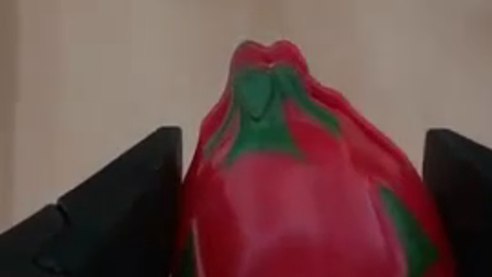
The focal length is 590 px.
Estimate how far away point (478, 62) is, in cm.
25.0
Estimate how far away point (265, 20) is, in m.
0.272
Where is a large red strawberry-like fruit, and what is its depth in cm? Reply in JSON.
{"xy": [301, 234], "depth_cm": 8.4}
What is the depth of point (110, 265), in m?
0.066
